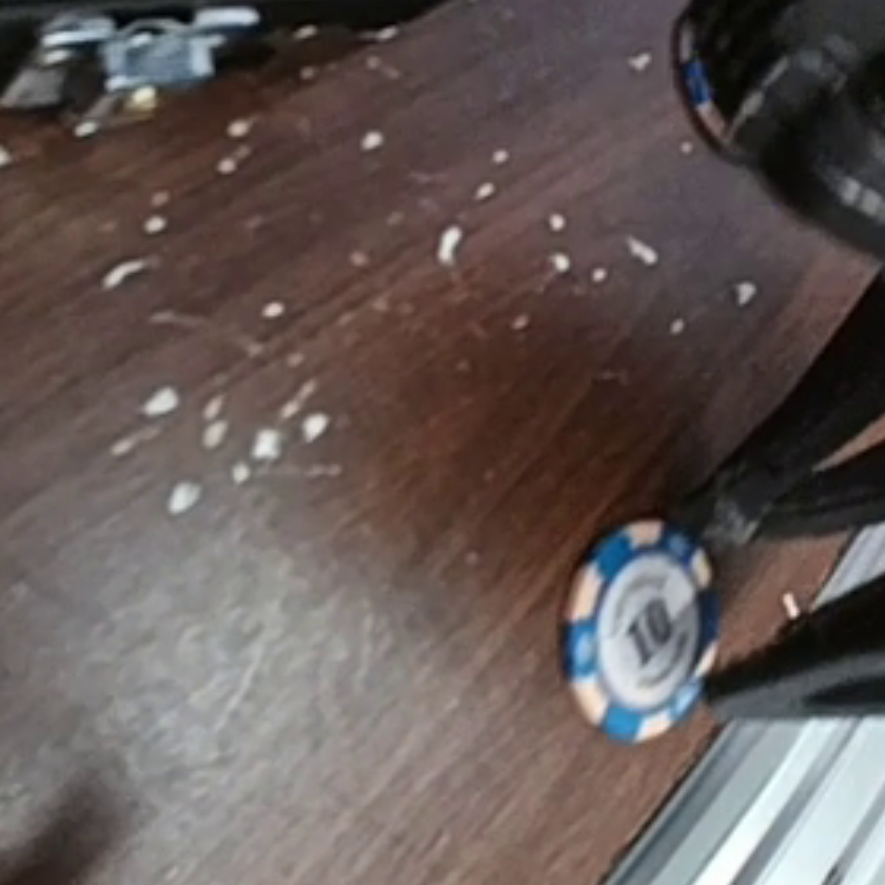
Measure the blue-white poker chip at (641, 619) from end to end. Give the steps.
Actual size: about 4.1 cm
Opposite edges: (641, 523), (641, 741)
Size in the image = 741 - 523 = 218 px
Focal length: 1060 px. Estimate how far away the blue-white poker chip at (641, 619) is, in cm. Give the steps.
Depth = focal length * actual size / size in the image = 1060 * 4.1 / 218 = 19.9 cm
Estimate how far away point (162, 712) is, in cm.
14.1
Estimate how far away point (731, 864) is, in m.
0.208
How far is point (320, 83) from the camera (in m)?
0.158
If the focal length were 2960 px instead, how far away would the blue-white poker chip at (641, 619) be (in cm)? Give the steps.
Depth = focal length * actual size / size in the image = 2960 * 4.1 / 218 = 55.7 cm
